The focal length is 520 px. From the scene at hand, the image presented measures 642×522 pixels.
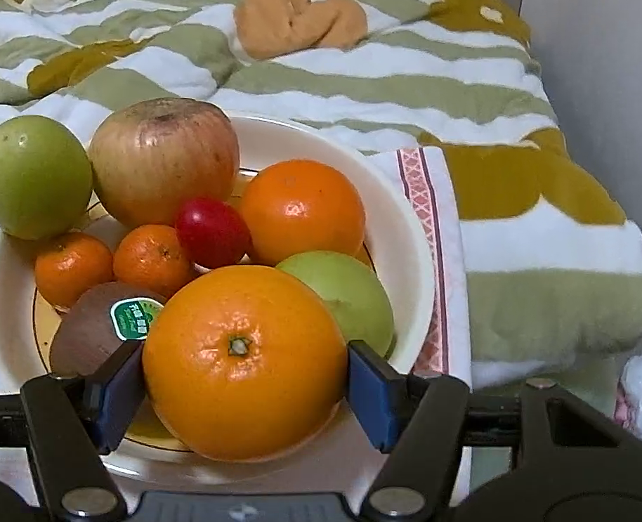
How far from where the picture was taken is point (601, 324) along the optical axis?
397 mm

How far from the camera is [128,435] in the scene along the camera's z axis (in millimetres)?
186

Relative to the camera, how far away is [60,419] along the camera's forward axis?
0.251 feet

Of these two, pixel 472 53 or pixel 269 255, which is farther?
pixel 472 53

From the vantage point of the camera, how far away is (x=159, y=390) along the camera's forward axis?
12.0cm

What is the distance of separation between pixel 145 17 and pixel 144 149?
0.697m

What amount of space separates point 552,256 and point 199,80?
49.4 cm

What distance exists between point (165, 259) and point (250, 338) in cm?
10.6

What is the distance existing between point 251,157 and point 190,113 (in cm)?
6.2

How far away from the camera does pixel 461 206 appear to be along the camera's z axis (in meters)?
0.441

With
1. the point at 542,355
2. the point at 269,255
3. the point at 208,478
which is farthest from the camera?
the point at 542,355

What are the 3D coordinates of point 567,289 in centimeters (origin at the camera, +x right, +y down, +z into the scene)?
(20.4, 2.6, 39.8)

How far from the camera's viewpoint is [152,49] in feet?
2.101

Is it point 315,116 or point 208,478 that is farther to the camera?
point 315,116

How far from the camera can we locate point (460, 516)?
5.7 cm

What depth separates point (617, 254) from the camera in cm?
40.4

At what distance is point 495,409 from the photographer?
0.295 feet

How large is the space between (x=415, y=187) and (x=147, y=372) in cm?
22.1

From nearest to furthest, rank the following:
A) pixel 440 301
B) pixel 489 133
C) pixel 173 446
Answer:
pixel 173 446 < pixel 440 301 < pixel 489 133

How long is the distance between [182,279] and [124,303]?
3.7 centimetres

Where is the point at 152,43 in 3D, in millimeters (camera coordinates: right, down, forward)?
(-226, -301, 654)

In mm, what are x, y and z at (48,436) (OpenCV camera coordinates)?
(-41, 28, 70)
